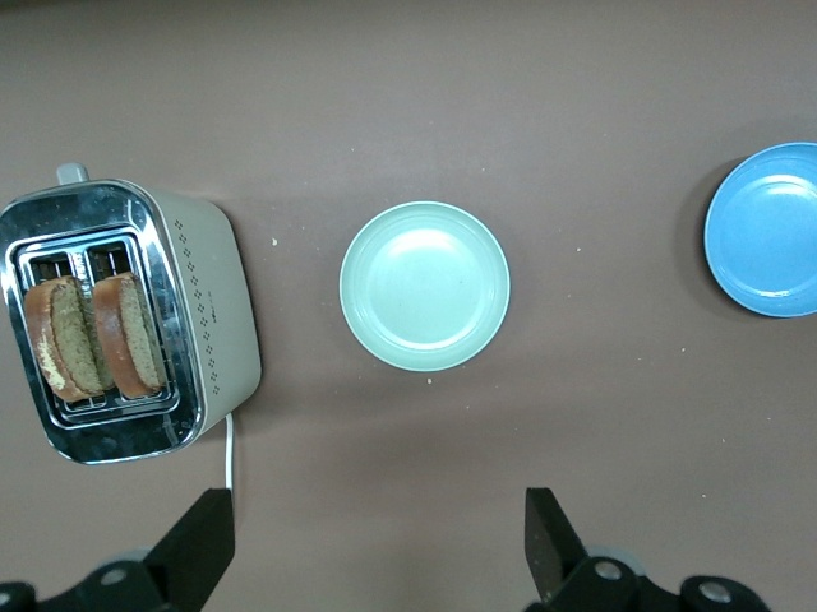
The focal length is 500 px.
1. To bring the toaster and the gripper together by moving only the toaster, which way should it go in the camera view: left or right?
right
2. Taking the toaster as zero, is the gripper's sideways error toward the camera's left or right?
right
